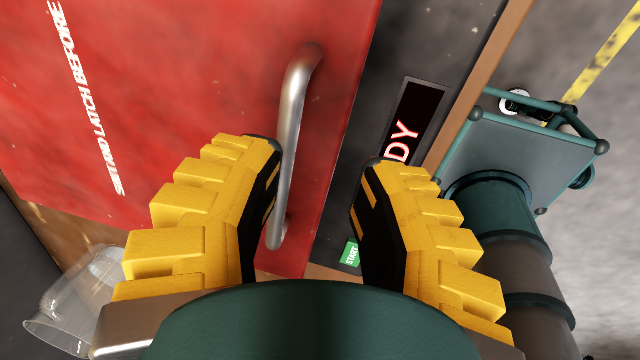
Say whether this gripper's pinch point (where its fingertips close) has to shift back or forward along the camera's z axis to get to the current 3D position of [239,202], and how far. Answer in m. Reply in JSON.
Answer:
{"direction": "back", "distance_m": 0.035}

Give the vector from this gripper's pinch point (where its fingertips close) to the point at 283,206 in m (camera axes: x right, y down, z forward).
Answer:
(-0.023, 0.012, 0.074)

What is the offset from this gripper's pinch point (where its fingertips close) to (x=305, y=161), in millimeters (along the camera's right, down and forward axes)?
(-9, -19, 97)

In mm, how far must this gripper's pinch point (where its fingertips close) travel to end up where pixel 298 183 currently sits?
113

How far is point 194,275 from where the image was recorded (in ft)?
0.199

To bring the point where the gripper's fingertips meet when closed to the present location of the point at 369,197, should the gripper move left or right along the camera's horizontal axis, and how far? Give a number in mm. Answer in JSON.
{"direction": "right", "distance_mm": 19}

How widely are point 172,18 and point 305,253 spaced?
0.694ft

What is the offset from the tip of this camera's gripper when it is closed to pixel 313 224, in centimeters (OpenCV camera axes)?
(-0.5, 3.3, 13.8)

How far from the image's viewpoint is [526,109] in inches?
36.15

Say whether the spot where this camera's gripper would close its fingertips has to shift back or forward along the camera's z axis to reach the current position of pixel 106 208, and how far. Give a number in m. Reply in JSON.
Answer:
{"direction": "forward", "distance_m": 0.188}

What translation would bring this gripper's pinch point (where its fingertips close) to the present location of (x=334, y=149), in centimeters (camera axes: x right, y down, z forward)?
(1.1, -2.6, 8.6)

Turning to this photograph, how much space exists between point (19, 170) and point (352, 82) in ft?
1.131

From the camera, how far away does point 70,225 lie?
0.518 m

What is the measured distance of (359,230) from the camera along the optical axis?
0.386 ft

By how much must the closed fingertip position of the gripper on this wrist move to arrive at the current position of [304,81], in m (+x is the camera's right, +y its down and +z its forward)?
(-0.006, -0.052, 0.022)

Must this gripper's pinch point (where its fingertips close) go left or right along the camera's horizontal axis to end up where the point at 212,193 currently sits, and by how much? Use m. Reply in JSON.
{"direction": "left", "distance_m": 0.028}

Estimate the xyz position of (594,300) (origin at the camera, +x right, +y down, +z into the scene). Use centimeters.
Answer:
(148.2, 65.1, 160.3)

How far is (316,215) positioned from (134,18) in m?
0.180

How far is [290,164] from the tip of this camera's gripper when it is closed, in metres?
0.056

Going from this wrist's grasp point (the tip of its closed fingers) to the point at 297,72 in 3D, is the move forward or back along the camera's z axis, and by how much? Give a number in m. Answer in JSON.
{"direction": "forward", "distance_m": 0.021}
